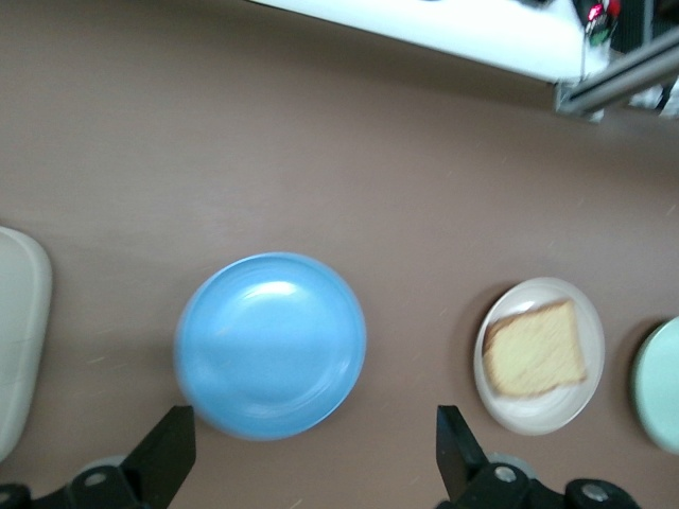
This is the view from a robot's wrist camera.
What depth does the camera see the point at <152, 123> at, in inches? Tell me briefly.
I'd say 17 inches.

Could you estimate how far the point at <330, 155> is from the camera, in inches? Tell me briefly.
Close to 19 inches.

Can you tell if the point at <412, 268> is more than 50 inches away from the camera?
Nope

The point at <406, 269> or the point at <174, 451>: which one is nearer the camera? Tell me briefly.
The point at <174, 451> sits closer.

